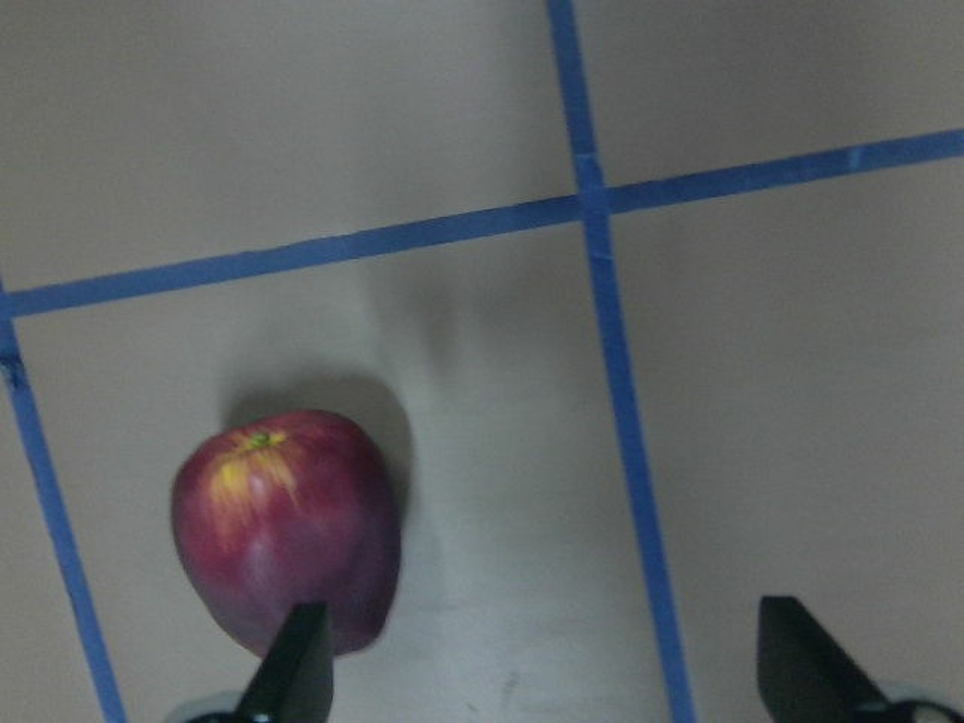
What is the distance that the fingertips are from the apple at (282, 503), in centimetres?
Approximately 10.2 centimetres.

